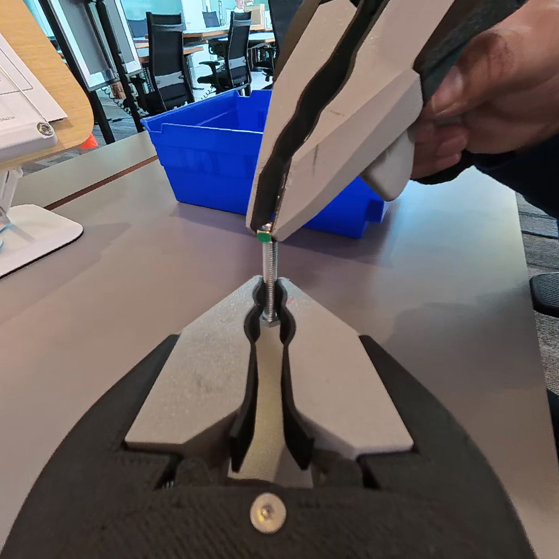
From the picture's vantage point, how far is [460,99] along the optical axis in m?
0.12

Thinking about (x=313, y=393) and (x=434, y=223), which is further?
(x=434, y=223)

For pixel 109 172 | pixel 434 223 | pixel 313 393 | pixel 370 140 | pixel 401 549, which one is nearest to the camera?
pixel 401 549

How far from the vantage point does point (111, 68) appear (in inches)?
32.04

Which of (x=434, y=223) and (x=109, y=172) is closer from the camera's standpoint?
(x=434, y=223)

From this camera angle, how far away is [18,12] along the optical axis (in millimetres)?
306

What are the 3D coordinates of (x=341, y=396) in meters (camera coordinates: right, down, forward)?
(0.016, 0.030, 0.073)

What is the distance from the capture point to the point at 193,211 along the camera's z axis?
411mm

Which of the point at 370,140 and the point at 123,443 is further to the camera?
the point at 370,140

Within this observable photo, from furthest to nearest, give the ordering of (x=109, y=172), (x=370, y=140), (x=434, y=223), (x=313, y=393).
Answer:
(x=109, y=172), (x=434, y=223), (x=370, y=140), (x=313, y=393)

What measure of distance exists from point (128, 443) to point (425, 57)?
0.13 m

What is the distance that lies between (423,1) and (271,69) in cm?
501.3

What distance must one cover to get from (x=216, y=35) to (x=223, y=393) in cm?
423.9

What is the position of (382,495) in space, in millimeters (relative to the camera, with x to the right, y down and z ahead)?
(18, 38, 49)

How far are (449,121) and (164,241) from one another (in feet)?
0.97

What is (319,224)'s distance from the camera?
0.35 meters

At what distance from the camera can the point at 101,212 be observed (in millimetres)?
416

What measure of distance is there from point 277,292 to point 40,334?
23.8 cm

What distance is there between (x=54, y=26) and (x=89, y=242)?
0.63m

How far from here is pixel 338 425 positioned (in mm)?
66

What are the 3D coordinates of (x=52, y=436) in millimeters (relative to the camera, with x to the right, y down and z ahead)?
(-145, 101, 175)

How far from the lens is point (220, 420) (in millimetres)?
65

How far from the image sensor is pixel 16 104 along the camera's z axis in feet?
0.93
